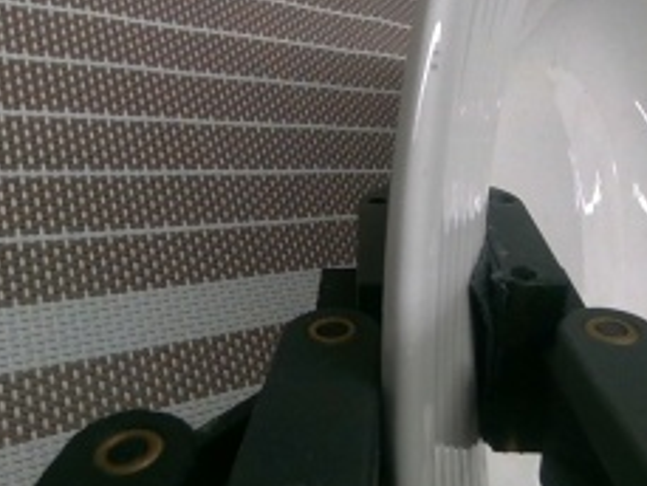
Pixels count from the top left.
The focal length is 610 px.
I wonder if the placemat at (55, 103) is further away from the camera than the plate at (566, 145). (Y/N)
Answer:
N.
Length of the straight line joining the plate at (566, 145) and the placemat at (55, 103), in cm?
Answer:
About 13 cm apart.
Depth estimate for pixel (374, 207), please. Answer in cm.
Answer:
It's about 10 cm away.
